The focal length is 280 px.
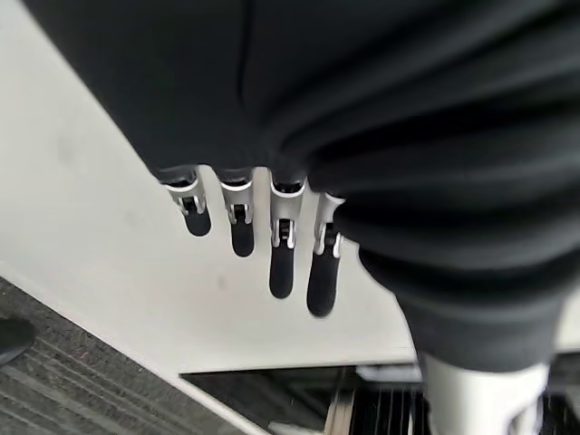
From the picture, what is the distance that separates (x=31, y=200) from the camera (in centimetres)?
25.7

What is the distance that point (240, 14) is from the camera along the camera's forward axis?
53mm

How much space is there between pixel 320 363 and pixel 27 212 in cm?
31.9

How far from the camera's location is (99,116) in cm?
14.0

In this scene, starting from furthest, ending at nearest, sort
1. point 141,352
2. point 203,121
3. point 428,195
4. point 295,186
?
point 141,352 > point 295,186 > point 203,121 > point 428,195

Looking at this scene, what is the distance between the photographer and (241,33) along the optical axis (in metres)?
0.056

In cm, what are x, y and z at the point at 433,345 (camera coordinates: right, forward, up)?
(3.9, 8.1, -3.2)

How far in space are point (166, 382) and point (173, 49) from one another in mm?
667

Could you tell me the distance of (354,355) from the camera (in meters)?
0.219

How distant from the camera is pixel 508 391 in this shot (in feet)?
0.275

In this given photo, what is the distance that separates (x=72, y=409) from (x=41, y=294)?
0.198 meters

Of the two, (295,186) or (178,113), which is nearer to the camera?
(178,113)

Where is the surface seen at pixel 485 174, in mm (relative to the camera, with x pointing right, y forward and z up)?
(35, 54, 11)

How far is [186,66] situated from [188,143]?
0.026 metres

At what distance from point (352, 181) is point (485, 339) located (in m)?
0.051

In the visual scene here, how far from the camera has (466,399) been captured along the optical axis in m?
0.089

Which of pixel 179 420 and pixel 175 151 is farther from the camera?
pixel 179 420

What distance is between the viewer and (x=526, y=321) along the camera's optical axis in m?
0.063

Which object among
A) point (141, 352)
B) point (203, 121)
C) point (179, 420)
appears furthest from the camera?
point (179, 420)

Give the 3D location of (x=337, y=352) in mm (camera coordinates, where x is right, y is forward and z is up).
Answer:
(33, 225, -94)

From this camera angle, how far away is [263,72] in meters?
0.062

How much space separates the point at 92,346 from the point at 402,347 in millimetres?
567

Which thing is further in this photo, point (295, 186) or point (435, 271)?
point (295, 186)
